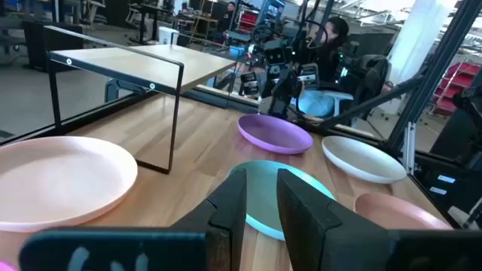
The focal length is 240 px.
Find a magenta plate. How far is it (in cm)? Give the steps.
Location: (273, 134)
Opposite edges: (238, 122), (309, 146)
Size in the image = √((309 - 238)² + (146 - 122)²) = 75 px
Real size ≈ 18.7 cm
Depth = focal length × real size / size in the image = 240 × 18.7 / 75 = 59.8 cm
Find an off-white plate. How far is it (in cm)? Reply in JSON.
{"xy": [357, 157], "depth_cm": 64.7}
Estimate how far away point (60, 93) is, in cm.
271.3
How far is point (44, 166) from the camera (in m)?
0.344
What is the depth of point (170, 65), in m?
0.445
